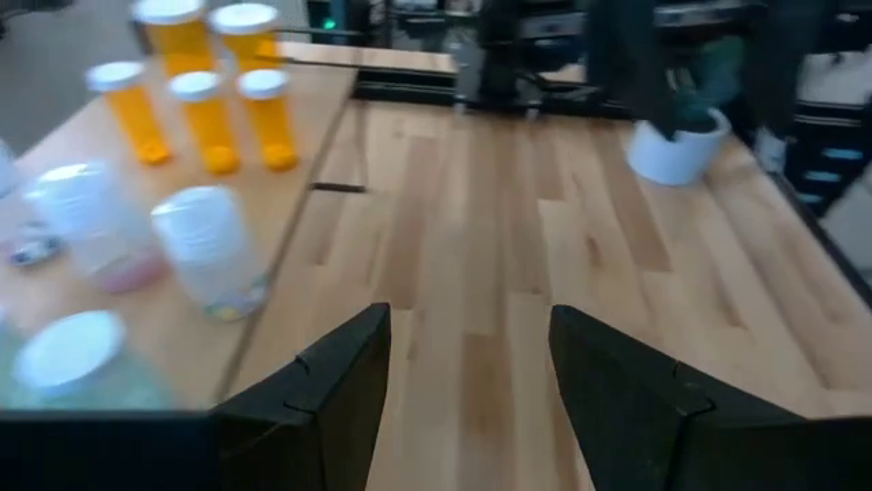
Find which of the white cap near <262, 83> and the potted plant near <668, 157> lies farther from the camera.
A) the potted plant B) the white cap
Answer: A
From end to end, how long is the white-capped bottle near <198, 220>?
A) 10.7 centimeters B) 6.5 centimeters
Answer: B
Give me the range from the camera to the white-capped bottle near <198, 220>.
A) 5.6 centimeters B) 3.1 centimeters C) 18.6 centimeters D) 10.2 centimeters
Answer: C
